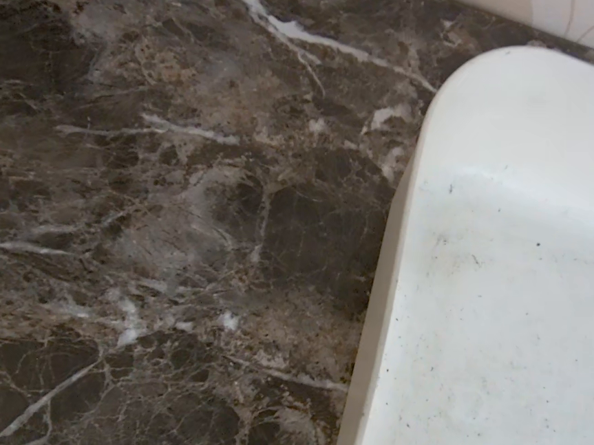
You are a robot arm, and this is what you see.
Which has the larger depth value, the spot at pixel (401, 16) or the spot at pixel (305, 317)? The spot at pixel (401, 16)
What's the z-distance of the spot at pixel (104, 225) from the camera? 23.2 cm
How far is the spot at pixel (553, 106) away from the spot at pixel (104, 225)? 21.6 cm
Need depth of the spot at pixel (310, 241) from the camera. 23.4 cm
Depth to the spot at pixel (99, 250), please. 22.8 cm
